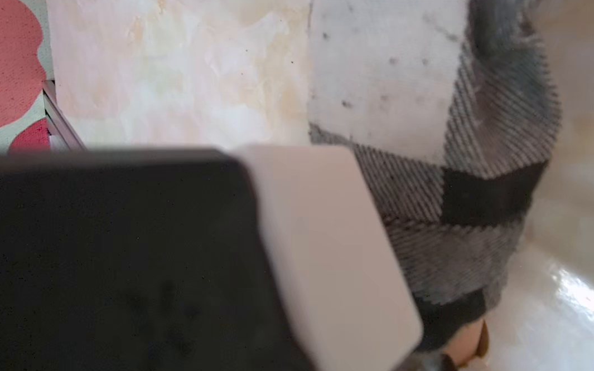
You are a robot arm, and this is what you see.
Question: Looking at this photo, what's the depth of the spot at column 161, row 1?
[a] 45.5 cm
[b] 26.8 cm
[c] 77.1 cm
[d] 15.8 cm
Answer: [b] 26.8 cm

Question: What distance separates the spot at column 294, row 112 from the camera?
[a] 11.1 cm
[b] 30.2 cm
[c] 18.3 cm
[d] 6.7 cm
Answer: [c] 18.3 cm

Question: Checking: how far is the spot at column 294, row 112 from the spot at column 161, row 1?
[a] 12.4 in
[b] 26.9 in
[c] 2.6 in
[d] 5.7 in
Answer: [d] 5.7 in

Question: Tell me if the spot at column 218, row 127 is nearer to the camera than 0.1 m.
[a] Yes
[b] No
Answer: [b] No

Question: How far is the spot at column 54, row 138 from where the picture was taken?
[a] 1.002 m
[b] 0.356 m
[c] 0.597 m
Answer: [c] 0.597 m

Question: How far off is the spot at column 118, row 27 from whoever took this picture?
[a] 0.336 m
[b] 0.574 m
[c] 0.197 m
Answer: [a] 0.336 m

